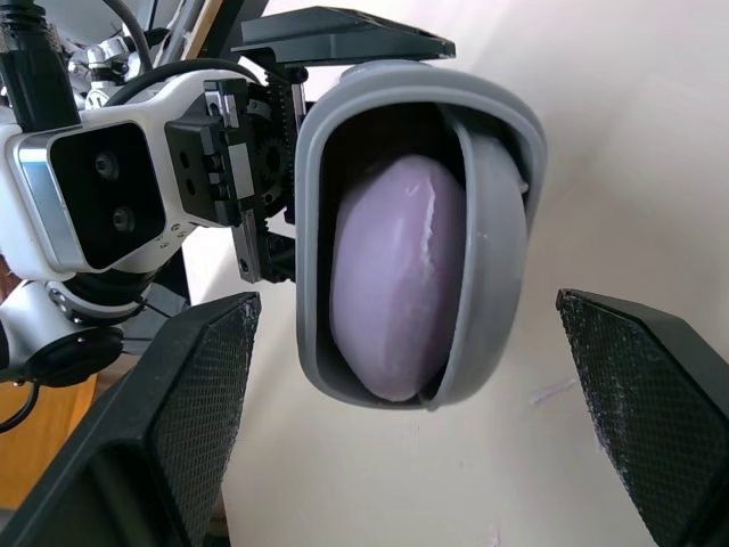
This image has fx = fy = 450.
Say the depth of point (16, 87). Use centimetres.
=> 12.0 centimetres
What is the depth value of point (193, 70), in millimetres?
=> 178 millimetres
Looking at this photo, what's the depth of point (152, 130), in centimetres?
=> 14.5 centimetres
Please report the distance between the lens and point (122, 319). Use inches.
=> 11.7 inches
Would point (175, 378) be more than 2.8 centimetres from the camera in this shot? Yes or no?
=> Yes
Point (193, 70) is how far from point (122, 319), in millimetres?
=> 190 millimetres
